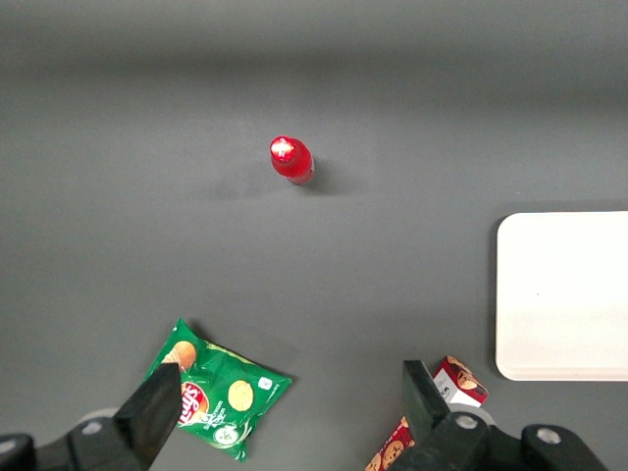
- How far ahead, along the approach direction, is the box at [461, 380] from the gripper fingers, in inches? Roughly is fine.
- 13 inches
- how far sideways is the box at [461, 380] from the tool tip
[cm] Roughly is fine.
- 22 centimeters to the right
